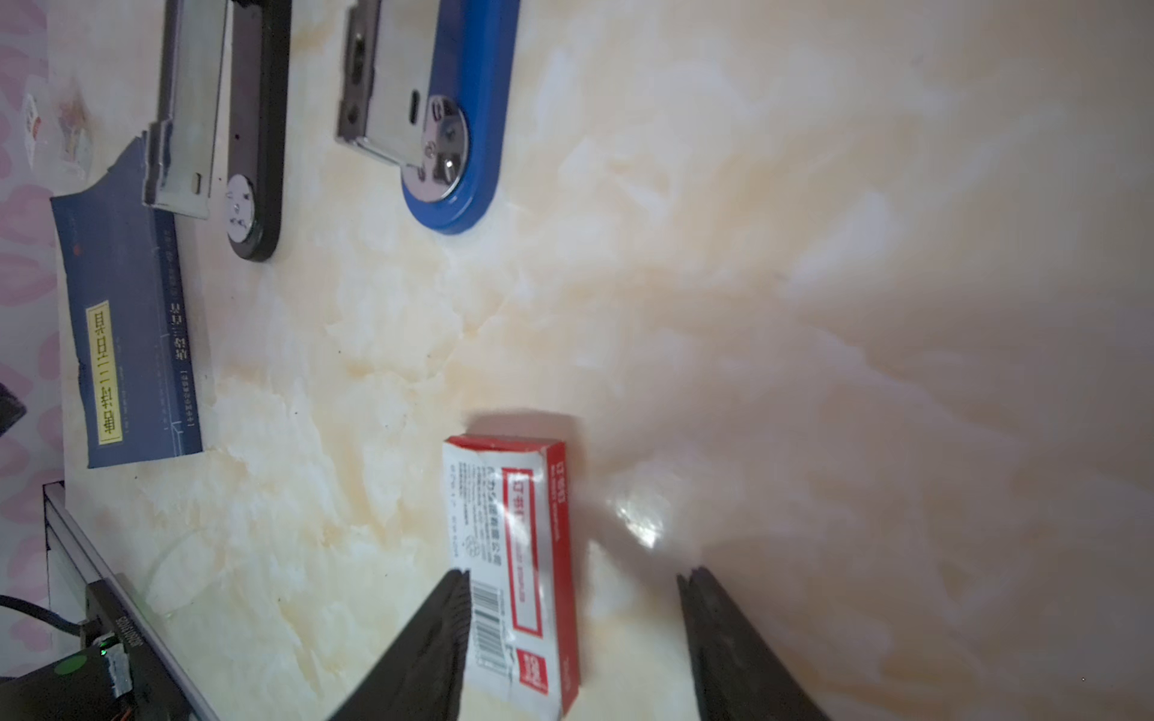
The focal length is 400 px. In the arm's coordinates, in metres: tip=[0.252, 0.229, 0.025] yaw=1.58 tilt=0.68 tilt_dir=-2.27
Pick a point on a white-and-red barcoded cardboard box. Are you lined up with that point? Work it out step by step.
White-and-red barcoded cardboard box: at (506, 484)
Spot straight below the gripper: (604, 555)
Gap right in the image ≈ -0.024 m
Gap up in the image ≈ 0.018 m
Image right, in the arm's axes = (cos(yaw), sin(yaw)) = (cos(1.58), sin(1.58)) = (-0.009, 1.000)
Image up, in the arm's axes = (-sin(yaw), cos(yaw)) = (-1.000, -0.009)
Move = gap right × image right + gap up × image up = -0.024 × (-0.009, 1.000) + 0.018 × (-1.000, -0.009) = (-0.018, -0.024) m
Target = tip + move = (0.252, 0.229) + (-0.018, -0.024) = (0.234, 0.205) m
Length of the move = √((-0.018)² + (-0.024)²) = 0.030 m
Lined up (within 0.02 m)? 0.030 ≥ 0.02, so no
